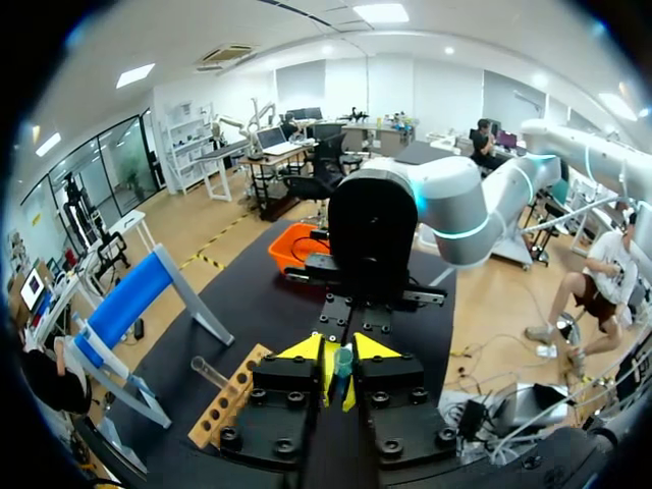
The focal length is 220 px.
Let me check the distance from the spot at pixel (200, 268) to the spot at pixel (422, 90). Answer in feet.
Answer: 16.6 ft.
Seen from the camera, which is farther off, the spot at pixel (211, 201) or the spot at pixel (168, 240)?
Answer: The spot at pixel (211, 201).
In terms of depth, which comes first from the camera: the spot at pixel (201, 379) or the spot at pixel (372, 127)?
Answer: The spot at pixel (201, 379).
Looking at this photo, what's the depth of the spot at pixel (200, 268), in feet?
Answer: 5.9 ft.
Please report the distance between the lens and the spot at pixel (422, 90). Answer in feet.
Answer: 11.0 ft.
